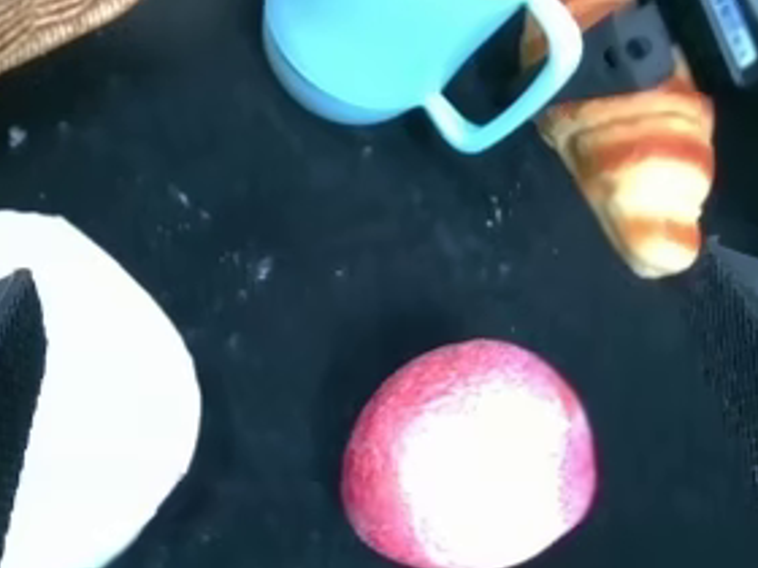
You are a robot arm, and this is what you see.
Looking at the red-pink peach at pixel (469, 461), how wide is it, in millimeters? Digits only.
75
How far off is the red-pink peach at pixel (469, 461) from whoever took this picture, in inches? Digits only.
9.2
